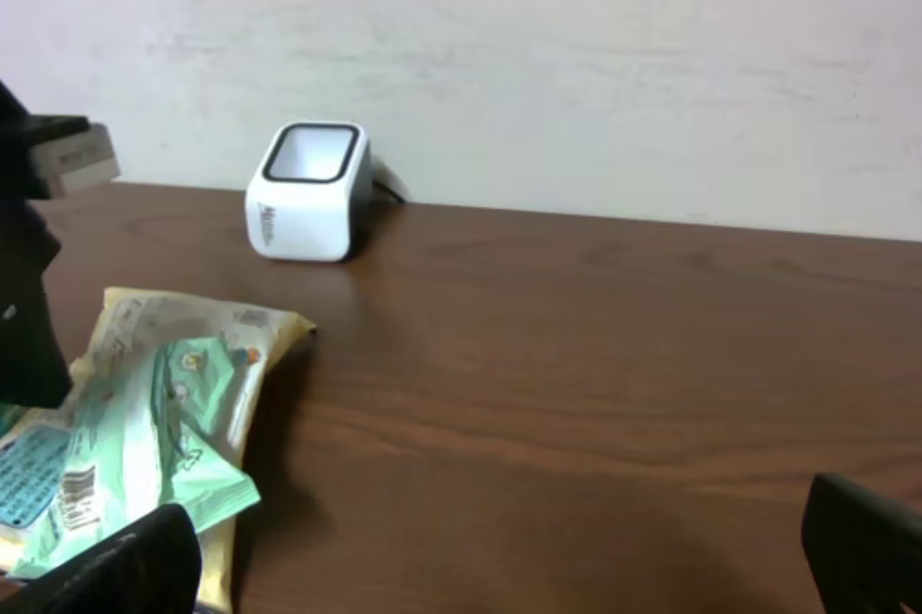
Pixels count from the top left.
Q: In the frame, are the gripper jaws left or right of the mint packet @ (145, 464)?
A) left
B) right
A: B)
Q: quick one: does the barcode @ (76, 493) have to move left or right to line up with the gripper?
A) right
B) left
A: A)
